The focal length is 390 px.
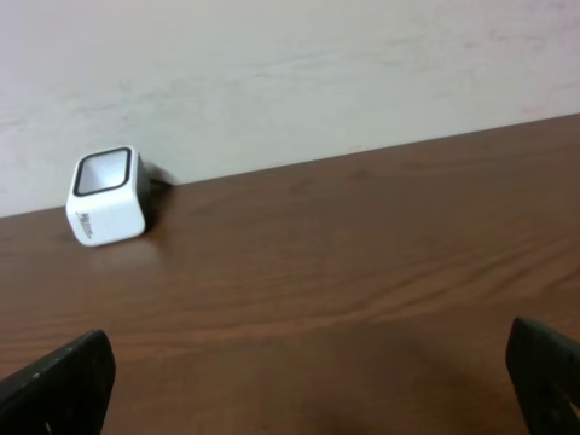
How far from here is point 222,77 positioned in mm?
542

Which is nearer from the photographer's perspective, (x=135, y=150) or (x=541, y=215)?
(x=541, y=215)

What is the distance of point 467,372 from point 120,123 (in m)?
0.535

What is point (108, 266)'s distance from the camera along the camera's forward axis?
457mm

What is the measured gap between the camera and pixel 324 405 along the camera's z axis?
0.863 ft

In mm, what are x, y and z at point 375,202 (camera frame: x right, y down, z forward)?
(104, -18, 473)

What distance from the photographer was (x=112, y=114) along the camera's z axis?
563 mm

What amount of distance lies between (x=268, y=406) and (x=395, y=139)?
447 millimetres

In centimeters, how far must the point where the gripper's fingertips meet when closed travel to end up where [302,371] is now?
21.0

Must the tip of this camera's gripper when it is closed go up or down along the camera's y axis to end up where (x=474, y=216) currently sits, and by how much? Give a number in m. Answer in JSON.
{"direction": "up", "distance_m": 0.035}

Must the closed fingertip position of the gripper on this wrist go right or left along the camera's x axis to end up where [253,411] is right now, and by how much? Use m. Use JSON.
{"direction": "left", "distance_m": 0.028}

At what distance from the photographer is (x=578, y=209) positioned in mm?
389

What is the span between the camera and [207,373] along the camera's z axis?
0.303m

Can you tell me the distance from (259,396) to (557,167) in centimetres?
43.7

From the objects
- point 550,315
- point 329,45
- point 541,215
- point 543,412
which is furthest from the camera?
point 329,45

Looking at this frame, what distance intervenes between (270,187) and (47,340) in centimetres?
31.4

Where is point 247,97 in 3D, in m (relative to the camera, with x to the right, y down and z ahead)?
(-0.060, -0.171, 0.557)

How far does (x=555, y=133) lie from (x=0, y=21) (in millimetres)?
754

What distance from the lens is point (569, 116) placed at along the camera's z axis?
1.905 ft

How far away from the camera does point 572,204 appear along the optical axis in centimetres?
39.6

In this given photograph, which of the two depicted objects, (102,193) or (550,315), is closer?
(550,315)

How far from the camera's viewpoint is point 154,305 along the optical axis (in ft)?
1.267

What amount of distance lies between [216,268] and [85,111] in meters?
0.326

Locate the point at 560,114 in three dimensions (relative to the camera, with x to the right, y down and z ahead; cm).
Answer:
(41.4, -15.8, 58.2)

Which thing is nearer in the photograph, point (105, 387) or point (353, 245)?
point (105, 387)

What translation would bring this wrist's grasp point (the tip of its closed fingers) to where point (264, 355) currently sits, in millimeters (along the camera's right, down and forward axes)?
(-23, 74, 214)

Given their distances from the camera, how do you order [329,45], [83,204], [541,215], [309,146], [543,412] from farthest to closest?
[309,146]
[329,45]
[83,204]
[541,215]
[543,412]
